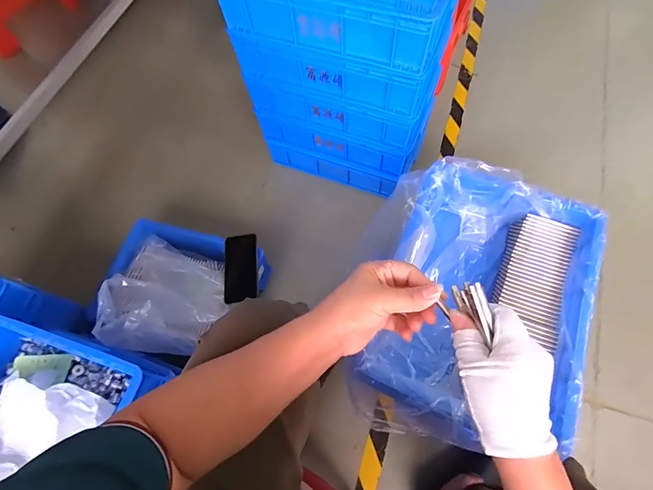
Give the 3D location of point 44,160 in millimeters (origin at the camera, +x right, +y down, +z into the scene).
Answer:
(-854, -256, 1064)

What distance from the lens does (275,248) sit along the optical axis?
1017mm

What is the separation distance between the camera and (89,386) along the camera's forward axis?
584 millimetres

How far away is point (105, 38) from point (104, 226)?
633mm

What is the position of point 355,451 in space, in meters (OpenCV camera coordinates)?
(0.060, 0.434, 0.737)

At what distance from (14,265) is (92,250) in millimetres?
224

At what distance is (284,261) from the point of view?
1036 mm

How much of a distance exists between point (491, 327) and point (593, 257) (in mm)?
391

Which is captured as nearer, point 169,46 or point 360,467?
point 360,467

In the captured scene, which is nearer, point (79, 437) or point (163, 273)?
point (79, 437)

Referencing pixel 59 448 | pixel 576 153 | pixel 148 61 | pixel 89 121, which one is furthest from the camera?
pixel 148 61

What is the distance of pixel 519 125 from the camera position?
3.271ft

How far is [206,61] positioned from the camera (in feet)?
4.848

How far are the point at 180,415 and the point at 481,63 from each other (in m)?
1.277

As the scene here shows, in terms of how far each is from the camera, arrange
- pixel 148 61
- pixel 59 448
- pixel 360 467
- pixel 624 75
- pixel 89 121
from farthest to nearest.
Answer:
1. pixel 624 75
2. pixel 148 61
3. pixel 89 121
4. pixel 360 467
5. pixel 59 448

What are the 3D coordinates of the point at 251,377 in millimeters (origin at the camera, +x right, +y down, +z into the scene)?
(-69, 122, 324)

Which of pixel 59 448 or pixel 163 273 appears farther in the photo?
pixel 163 273

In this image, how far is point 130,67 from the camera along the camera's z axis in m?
1.272

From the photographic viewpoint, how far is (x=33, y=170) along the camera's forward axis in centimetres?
103.3

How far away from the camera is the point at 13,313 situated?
0.645m

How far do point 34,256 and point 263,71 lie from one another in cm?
94.6

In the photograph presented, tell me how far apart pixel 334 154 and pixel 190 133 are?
84.3 centimetres

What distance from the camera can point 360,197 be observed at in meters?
1.042
